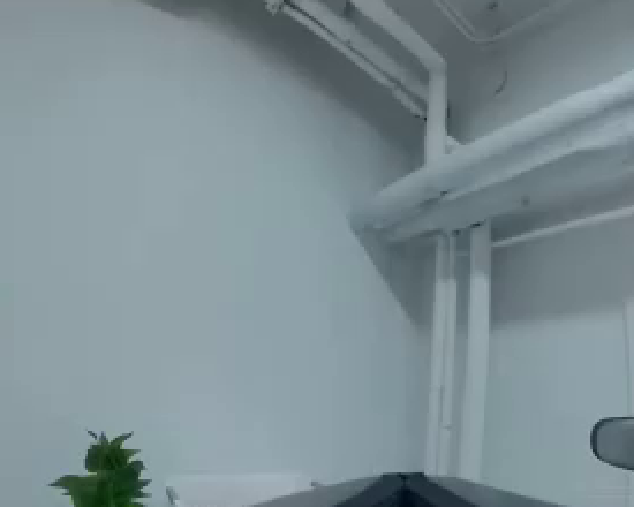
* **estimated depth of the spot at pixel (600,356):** 0.98 meters
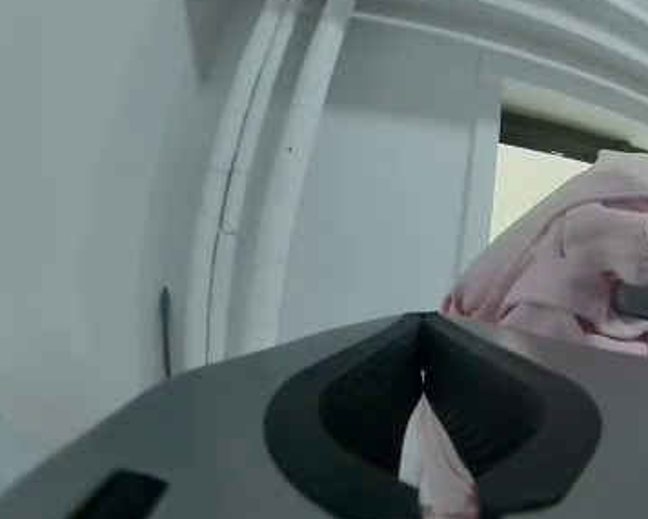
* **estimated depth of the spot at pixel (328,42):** 0.64 meters
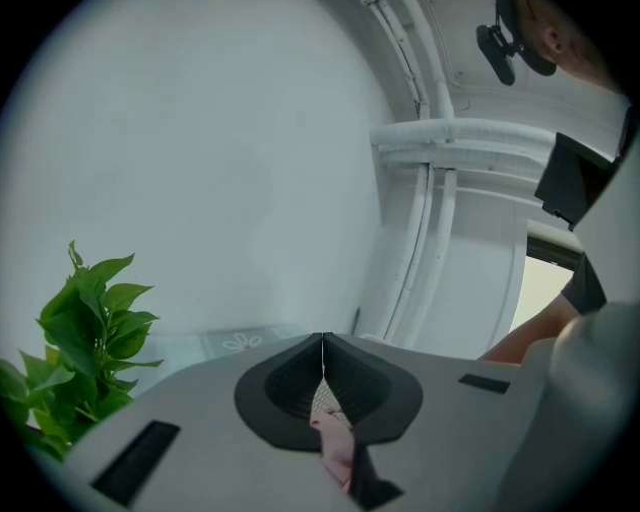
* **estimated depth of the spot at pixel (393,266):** 1.19 meters
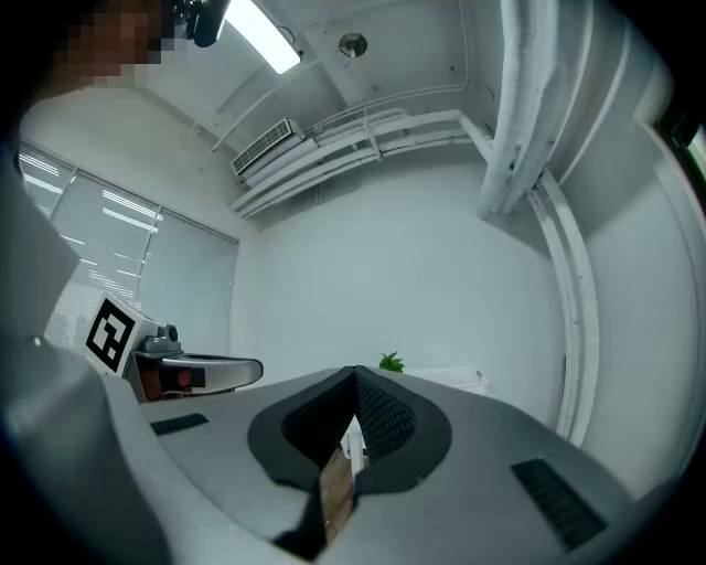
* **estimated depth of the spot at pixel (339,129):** 1.28 meters
